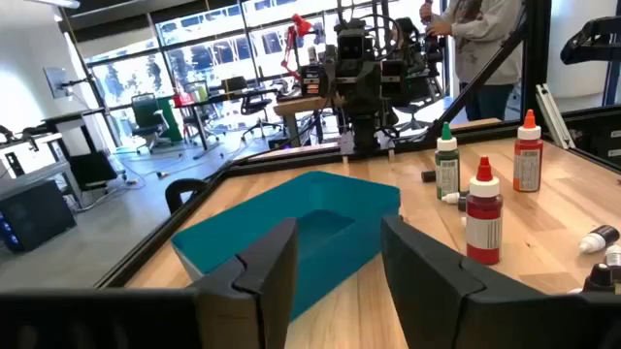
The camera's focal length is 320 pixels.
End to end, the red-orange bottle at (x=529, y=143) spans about 11.8 cm.
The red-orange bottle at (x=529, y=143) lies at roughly 44.0 cm from the camera.
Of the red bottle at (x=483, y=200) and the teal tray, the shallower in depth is the red bottle.
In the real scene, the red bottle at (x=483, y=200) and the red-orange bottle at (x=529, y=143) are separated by 19.7 cm, point to point.
